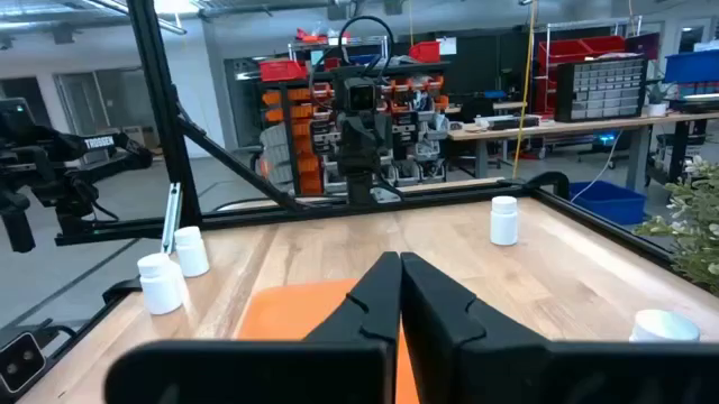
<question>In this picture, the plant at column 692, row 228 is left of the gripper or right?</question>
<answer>Right.</answer>
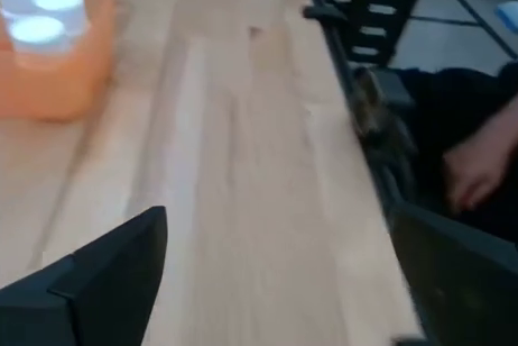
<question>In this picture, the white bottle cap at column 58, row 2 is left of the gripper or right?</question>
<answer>Left.</answer>
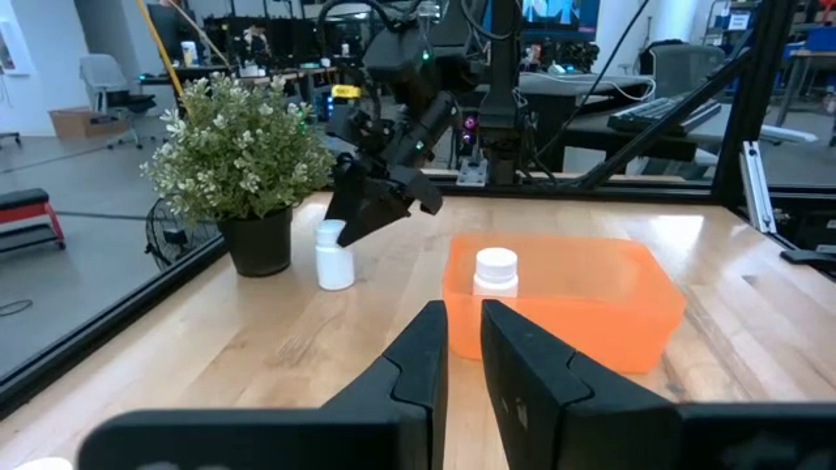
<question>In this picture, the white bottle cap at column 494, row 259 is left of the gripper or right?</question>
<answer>Right.</answer>
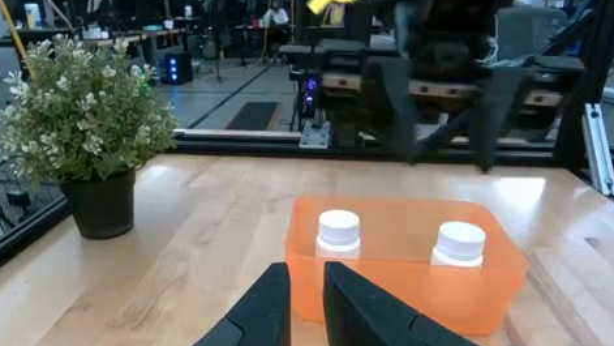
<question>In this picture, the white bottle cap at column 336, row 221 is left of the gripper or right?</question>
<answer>Right.</answer>
